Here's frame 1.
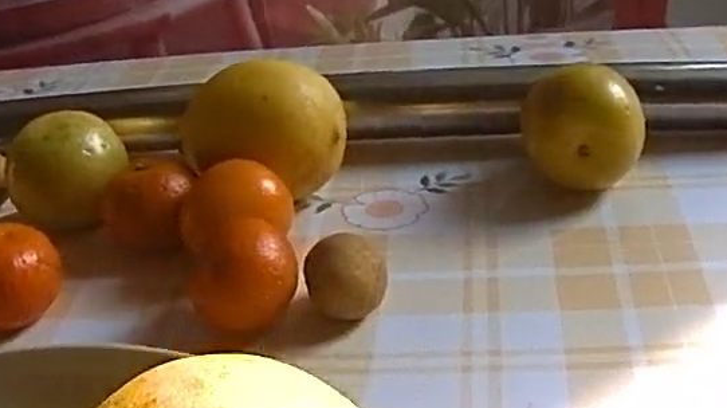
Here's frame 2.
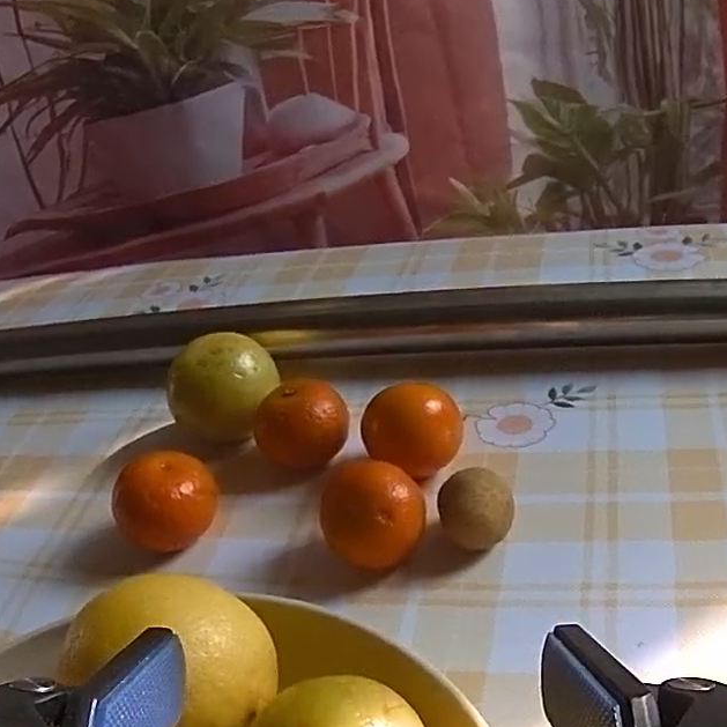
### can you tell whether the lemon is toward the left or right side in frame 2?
left

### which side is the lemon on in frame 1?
right

